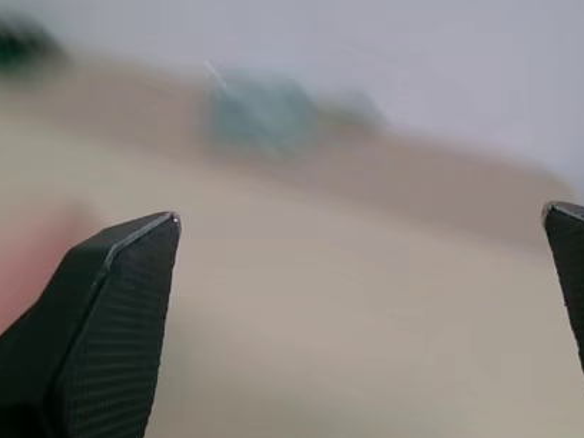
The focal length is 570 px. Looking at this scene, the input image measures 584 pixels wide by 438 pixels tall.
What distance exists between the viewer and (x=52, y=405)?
0.058 meters

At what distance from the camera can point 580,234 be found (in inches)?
3.43

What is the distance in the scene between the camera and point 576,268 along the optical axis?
90 millimetres

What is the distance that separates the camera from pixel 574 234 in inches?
3.51

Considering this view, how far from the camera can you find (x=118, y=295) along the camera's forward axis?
0.074 metres

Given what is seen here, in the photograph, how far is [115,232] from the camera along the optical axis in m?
0.087

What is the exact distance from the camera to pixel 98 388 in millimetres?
68
